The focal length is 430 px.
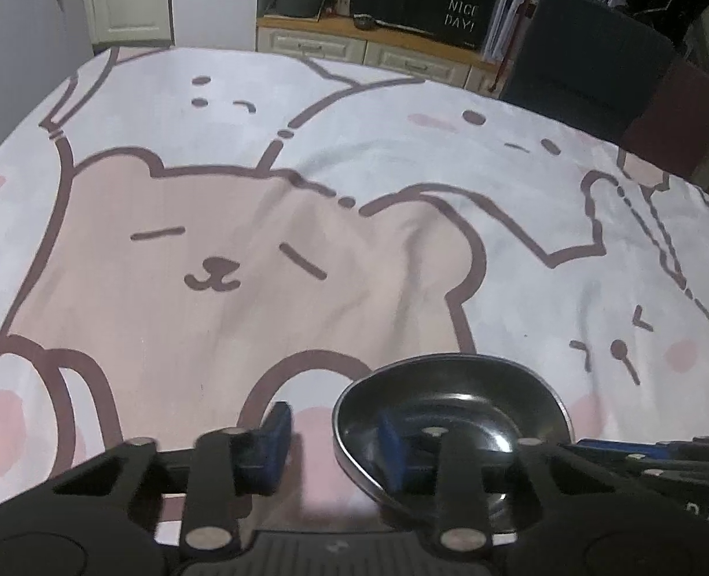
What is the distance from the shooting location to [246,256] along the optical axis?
0.266 metres

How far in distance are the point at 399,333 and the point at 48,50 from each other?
89.1 cm

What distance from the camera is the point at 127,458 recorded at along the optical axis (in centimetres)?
8.1

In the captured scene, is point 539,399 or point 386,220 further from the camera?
point 386,220

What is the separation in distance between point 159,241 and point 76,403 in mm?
118

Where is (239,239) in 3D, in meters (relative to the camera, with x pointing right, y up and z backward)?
(-0.074, 0.032, -0.273)

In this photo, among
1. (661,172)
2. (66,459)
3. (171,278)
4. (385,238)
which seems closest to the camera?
(66,459)

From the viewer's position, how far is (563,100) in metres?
0.974

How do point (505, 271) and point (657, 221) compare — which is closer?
point (505, 271)

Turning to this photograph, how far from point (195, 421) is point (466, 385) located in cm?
13.6

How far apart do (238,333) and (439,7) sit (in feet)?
6.316

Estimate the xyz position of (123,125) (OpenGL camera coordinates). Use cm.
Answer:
(-20.4, 14.9, -32.9)

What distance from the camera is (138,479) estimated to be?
0.238 ft

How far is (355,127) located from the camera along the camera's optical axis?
365mm

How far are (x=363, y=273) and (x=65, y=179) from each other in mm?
248

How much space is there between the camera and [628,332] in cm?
28.6

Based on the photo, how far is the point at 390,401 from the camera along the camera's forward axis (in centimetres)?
18.9

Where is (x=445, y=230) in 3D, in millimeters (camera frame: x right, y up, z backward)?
(66, 42, -308)

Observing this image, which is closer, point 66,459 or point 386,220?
point 66,459

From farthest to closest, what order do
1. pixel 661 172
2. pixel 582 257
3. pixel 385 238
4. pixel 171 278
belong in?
1. pixel 661 172
2. pixel 582 257
3. pixel 385 238
4. pixel 171 278

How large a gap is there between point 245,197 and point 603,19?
99.9cm

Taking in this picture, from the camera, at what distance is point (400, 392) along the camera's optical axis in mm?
192

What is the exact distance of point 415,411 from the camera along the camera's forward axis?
19.1cm
